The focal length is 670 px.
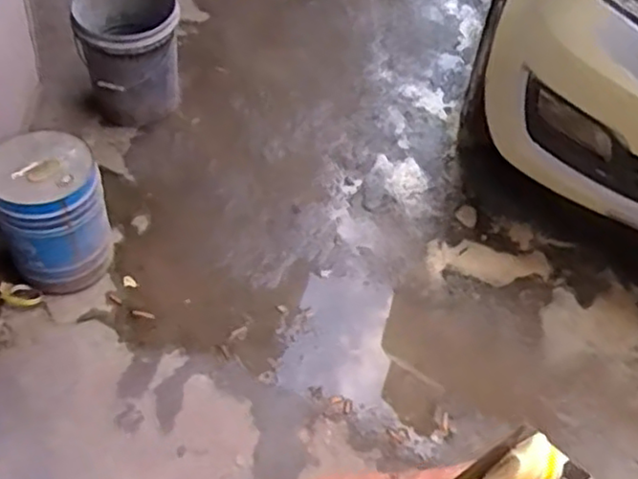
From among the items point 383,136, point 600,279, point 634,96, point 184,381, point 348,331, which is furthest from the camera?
point 383,136

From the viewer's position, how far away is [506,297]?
205.6 cm

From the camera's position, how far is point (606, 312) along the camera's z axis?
2078 millimetres

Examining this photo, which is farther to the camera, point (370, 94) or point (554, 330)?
point (370, 94)

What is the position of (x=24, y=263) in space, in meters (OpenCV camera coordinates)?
(-0.790, 0.066, 1.732)

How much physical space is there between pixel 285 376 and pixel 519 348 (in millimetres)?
679

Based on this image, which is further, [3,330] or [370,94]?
[370,94]

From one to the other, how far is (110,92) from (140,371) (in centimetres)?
99.0

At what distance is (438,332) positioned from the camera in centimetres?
199.2

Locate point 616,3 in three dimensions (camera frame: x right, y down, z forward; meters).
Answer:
(0.624, -0.497, 1.449)

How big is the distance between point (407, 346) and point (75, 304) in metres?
0.96

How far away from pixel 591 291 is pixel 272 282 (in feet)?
3.21

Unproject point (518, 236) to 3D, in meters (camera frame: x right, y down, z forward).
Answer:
(0.631, -0.011, 2.168)

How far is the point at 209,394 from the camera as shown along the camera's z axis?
169.5cm

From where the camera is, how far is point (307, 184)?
225.8 cm

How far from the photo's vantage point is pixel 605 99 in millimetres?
1591

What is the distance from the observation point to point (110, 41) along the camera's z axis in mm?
1991

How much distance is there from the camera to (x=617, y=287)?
2.12 metres

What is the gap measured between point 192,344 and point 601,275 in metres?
1.27

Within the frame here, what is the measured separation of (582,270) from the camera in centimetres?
213.1

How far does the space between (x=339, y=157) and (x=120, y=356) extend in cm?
103.5

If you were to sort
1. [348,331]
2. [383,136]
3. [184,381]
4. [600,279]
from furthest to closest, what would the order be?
[383,136], [600,279], [348,331], [184,381]

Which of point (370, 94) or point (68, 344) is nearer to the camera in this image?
point (68, 344)
